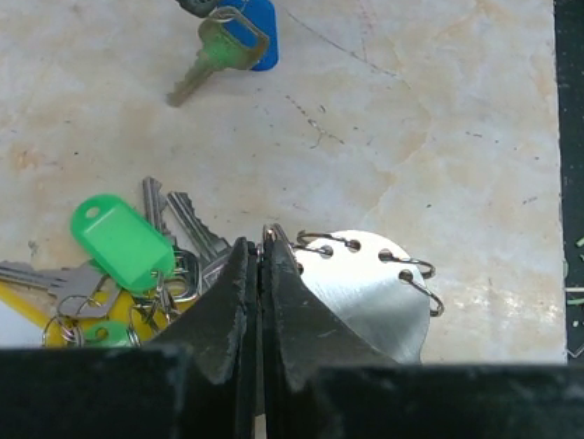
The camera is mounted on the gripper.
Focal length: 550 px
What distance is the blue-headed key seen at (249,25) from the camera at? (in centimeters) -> 20.7
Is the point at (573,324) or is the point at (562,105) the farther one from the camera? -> point at (562,105)
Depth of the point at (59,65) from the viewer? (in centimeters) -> 23.3
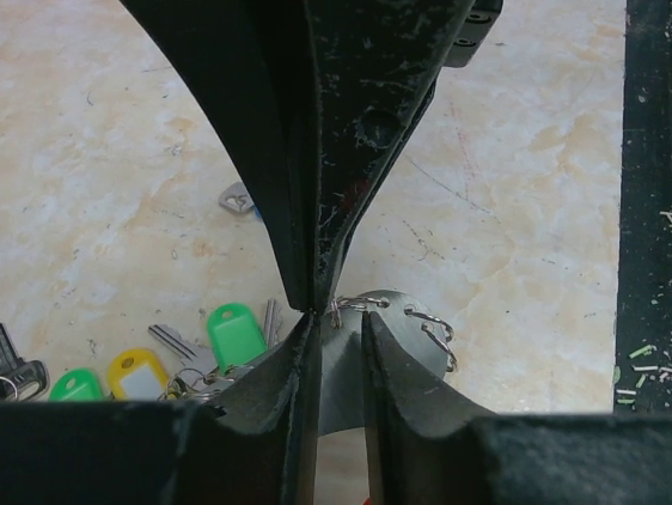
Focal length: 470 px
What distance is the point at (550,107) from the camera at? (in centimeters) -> 30.1
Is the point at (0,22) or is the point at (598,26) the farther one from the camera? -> point at (0,22)
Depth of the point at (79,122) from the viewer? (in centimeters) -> 33.1
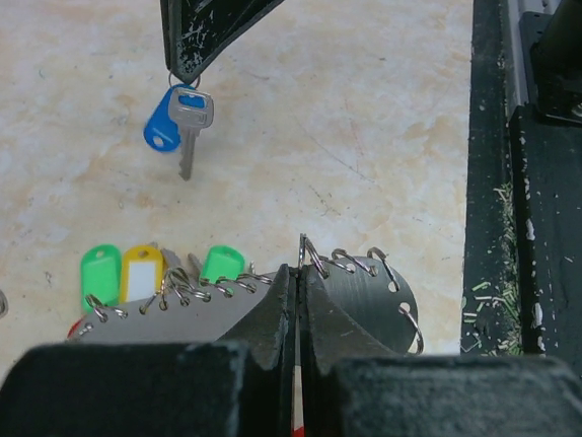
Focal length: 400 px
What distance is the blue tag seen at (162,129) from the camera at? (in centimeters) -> 23.2
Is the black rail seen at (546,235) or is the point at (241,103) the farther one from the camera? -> point at (241,103)
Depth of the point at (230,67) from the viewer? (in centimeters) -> 36.1
